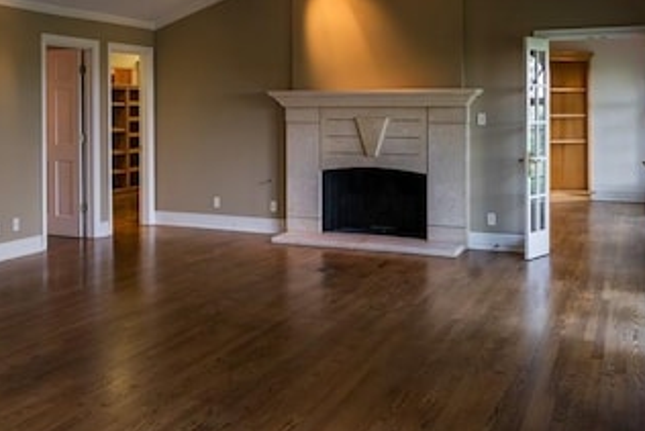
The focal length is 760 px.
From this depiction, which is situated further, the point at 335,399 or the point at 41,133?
the point at 41,133

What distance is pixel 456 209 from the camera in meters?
8.42

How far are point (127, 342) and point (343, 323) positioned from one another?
1494 mm

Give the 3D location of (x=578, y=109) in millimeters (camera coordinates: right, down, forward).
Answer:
(4314, -1844, 13783)

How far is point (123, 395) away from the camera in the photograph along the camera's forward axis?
3.85 metres

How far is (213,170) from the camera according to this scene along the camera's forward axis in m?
9.59

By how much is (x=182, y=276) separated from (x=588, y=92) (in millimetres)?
9301

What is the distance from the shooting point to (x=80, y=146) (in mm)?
8618

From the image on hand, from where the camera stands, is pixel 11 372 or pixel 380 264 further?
pixel 380 264

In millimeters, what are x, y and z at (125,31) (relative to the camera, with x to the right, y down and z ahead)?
(-2430, -2272, 9059)

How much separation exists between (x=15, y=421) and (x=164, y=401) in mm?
728

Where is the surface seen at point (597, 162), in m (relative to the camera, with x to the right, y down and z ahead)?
(4.54, -0.92, 13.63)

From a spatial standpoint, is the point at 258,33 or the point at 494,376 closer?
the point at 494,376

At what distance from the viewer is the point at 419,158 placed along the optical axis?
8.51 meters

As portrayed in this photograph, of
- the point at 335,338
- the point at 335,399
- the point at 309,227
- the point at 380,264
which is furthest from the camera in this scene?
the point at 309,227

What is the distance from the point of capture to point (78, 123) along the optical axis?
8.57m

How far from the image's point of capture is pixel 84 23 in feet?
27.2

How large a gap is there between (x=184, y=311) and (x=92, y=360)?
1.24m

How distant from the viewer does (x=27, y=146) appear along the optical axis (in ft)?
24.8

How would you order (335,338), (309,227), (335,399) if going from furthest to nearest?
(309,227), (335,338), (335,399)

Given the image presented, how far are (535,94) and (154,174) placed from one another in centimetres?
475

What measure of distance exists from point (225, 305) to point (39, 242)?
10.1 ft

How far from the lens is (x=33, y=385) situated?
3.95 metres
